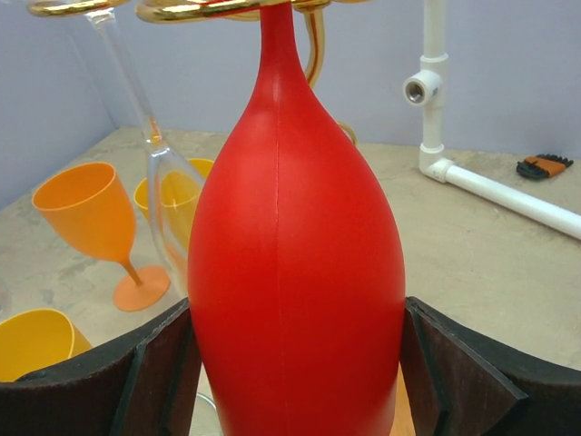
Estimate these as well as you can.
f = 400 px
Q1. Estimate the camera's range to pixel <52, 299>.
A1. 53.0 cm

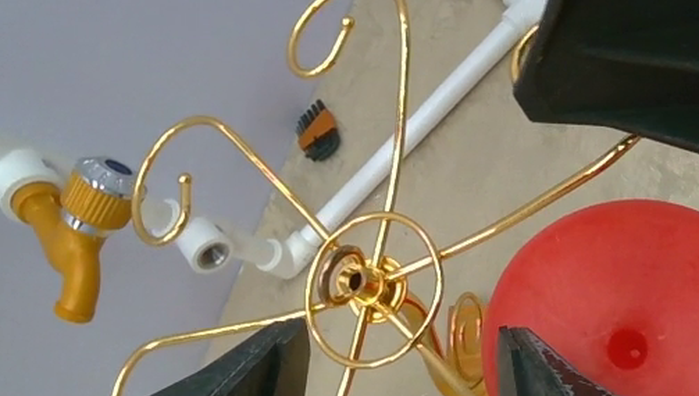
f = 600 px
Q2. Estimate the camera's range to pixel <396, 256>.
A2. 58.9 cm

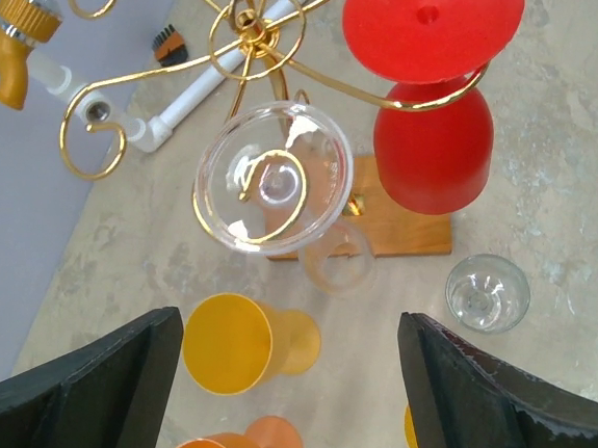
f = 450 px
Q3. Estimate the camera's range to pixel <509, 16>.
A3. 17.9 cm

